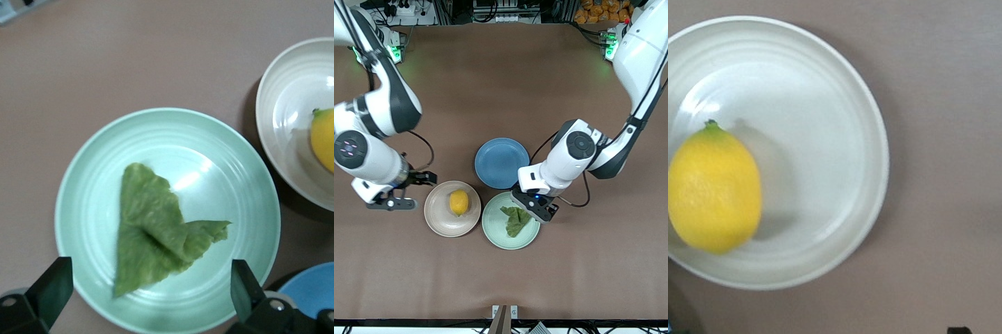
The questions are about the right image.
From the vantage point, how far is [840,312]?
0.350 metres

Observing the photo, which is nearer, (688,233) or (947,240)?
(688,233)

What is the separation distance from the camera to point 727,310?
1.180ft

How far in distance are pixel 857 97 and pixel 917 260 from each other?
13.5 centimetres

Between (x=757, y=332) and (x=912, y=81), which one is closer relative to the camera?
(x=912, y=81)

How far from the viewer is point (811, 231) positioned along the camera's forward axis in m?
0.328

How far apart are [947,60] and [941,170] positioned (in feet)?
0.259

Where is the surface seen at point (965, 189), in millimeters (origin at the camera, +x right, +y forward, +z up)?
(98, 321, -17)

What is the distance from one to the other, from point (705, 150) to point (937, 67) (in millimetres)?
169

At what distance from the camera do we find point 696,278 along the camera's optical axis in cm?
35.7

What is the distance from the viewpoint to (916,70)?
0.309 metres

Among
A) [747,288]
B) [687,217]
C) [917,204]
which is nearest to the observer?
[687,217]

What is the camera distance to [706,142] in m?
0.284

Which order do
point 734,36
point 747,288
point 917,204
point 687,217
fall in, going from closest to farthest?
point 687,217 < point 734,36 < point 917,204 < point 747,288

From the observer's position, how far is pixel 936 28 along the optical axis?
11.88 inches

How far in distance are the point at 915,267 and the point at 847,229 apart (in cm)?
6.6

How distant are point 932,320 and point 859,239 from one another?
99 mm

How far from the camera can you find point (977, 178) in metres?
0.318

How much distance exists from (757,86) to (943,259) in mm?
193

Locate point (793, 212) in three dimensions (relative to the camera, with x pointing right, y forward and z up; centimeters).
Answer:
(-3.1, 32.9, -3.5)

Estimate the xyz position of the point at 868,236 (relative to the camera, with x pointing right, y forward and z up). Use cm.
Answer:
(2.6, 33.5, -5.4)

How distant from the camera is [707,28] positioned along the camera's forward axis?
0.296 metres
